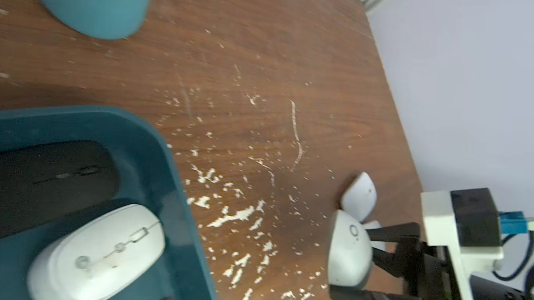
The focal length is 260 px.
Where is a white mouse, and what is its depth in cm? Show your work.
Location: (96, 259)
Endpoints: (75, 229), (117, 292)
Size in the image = sqrt((117 - 75)**2 + (292 - 229)**2) = 76 px
Real size ~ 5.6 cm
Distance = focal length * real size / size in the image = 260 * 5.6 / 76 = 19.2 cm
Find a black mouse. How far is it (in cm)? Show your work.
Location: (23, 189)
Endpoints: (9, 149), (34, 227)
Size in the image = sqrt((34 - 9)**2 + (227 - 149)**2) = 82 px
Real size ~ 5.6 cm
Distance = focal length * real size / size in the image = 260 * 5.6 / 82 = 17.8 cm
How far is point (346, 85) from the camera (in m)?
0.584
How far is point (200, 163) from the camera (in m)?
0.315
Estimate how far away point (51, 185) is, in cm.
19.9
